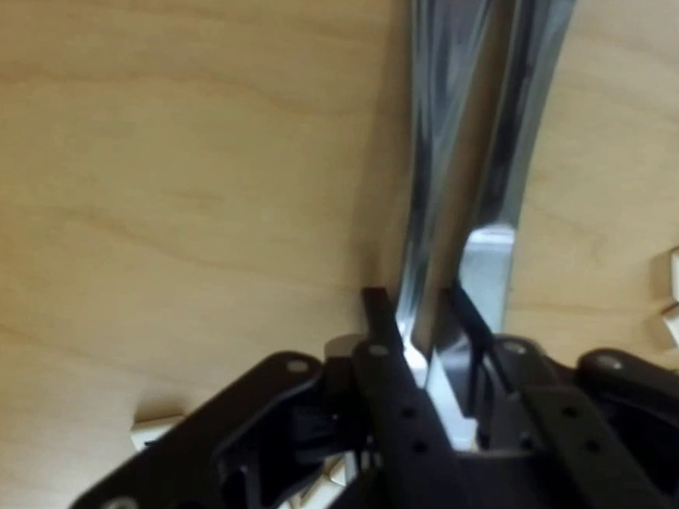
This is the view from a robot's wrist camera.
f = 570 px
Query: Please tell me the depth of the point at (325,345) as seen from the camera. Report lengths in mm. Just the number.
Result: 181
Query: Where along the depth axis is the silver fork near (424,166), counting from the camera (mm)? Just the number.
Result: 150
Query: Give the 3D distance separating the silver knife near (515,128) and the point at (325,345). Report lengths in mm. Just the number.
Result: 86
Query: How far from the silver fork near (424,166) is the point at (160,224) (mm)? Just the number.
Result: 74
Query: How much greater is the camera distance to the point at (654,297) than to the point at (160,224) (mm)? Just the number.
Result: 29
Query: Estimate the camera's range to the silver knife near (515,128). Report lengths in mm. Just the number.
Result: 147
